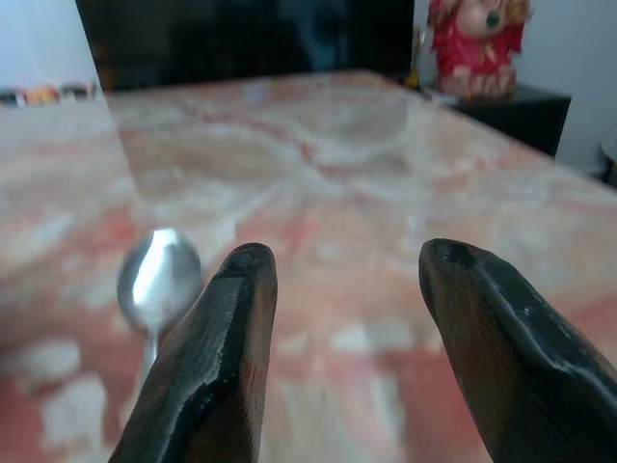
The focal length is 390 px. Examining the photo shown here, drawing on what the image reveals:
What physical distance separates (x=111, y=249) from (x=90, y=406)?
4.78 inches

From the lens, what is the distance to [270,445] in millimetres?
127

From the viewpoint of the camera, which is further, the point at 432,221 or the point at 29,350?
the point at 432,221

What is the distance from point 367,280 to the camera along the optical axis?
0.653ft

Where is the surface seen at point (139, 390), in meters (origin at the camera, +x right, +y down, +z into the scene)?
(-0.064, 0.063, 0.150)

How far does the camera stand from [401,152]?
363 mm

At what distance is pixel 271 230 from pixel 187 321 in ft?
0.606

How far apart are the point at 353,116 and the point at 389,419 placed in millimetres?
414

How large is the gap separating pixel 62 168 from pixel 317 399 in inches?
15.06

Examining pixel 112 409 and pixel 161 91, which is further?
pixel 161 91

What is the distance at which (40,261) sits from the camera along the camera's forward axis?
0.239m

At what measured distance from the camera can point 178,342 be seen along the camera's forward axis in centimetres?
6.3

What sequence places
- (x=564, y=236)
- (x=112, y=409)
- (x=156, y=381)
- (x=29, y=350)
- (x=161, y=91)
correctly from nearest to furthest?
1. (x=156, y=381)
2. (x=112, y=409)
3. (x=29, y=350)
4. (x=564, y=236)
5. (x=161, y=91)

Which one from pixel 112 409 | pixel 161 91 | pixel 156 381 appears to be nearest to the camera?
pixel 156 381

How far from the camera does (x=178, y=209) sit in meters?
0.289

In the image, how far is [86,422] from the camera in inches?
5.49

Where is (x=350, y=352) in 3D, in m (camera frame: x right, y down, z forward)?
(0.018, 0.052, 0.159)

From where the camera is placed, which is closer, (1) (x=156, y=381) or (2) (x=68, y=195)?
(1) (x=156, y=381)

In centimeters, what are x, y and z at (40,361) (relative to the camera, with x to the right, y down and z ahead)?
(-11.4, 5.8, 16.7)

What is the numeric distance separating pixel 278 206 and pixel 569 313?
0.184 metres

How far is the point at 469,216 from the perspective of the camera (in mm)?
250

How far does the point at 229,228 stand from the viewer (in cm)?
25.7

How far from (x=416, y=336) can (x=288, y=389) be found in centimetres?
5.8
